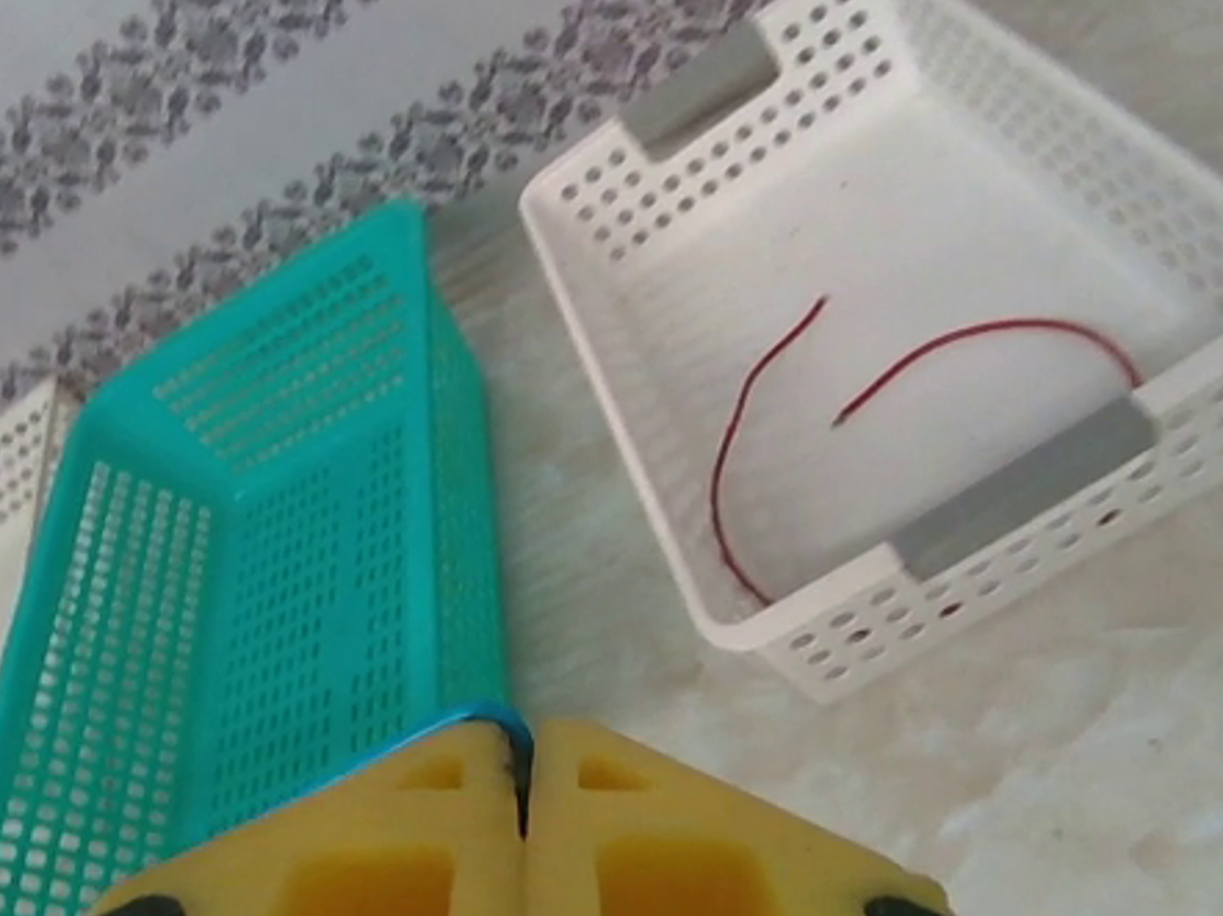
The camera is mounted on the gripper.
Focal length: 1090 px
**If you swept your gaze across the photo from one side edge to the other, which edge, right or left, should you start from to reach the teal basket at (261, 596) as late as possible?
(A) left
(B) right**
(B) right

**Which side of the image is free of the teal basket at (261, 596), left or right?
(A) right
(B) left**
(A) right

